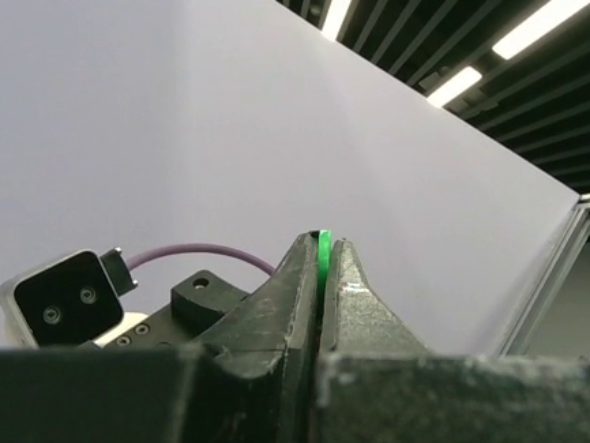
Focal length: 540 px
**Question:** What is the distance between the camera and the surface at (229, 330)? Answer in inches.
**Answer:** About 3.4 in

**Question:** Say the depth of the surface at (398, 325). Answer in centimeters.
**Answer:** About 8.7 cm

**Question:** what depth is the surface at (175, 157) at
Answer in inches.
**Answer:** About 33.4 in

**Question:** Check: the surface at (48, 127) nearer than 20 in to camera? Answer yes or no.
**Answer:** No

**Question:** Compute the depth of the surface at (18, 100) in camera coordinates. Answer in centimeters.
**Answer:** About 84.9 cm

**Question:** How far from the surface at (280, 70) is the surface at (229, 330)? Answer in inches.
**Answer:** About 32.1 in

